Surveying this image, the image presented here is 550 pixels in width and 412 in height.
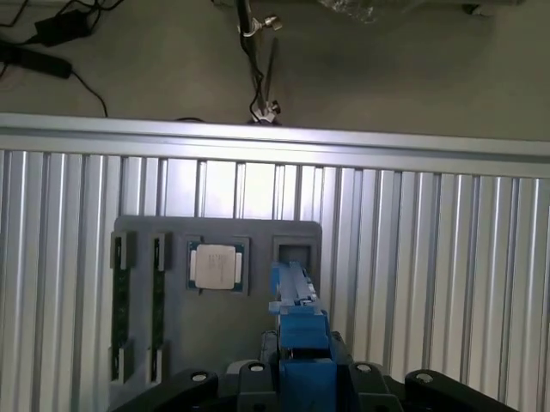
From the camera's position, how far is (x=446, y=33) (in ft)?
3.951

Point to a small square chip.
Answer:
(215, 267)

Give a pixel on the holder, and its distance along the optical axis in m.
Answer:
[215, 330], 0.334 m

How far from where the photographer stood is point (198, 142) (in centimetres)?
34.5

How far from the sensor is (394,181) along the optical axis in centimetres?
34.5

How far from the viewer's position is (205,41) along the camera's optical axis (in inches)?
47.08

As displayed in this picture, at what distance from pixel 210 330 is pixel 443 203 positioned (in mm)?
268

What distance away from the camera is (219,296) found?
0.334m

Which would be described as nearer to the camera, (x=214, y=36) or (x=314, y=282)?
(x=314, y=282)

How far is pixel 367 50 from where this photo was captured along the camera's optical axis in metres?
1.194

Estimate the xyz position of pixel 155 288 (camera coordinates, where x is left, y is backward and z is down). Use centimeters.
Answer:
(11.1, -31.5, 7.4)

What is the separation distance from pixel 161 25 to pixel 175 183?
1.102 meters

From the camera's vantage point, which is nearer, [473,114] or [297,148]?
[297,148]

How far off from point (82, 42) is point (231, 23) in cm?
53.4

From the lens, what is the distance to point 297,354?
4.63 inches

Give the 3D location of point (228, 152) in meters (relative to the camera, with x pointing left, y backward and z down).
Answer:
(0.047, -0.343, -0.058)

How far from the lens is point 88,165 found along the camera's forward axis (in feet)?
1.128

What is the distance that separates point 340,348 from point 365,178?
0.246 meters

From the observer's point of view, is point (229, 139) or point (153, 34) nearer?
point (229, 139)
